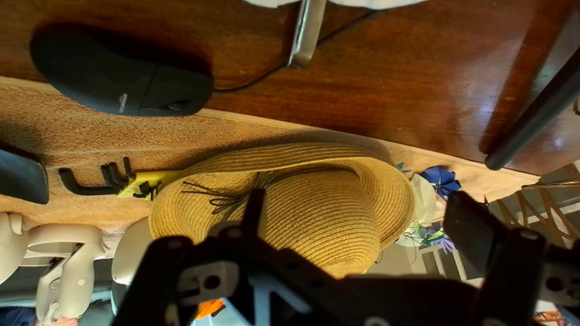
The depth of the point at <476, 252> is 5.2 inches.
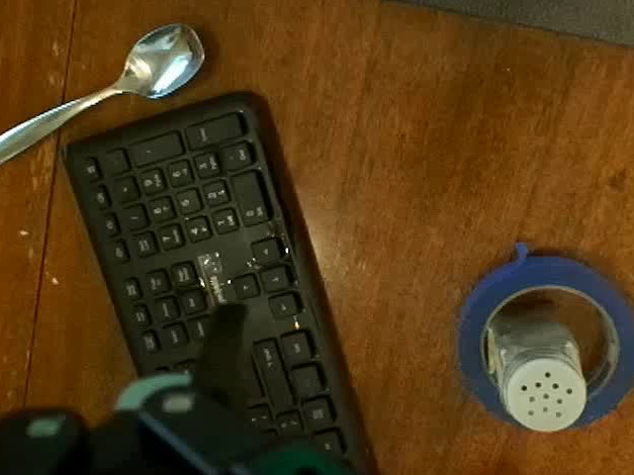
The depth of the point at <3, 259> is 21.0 inches.
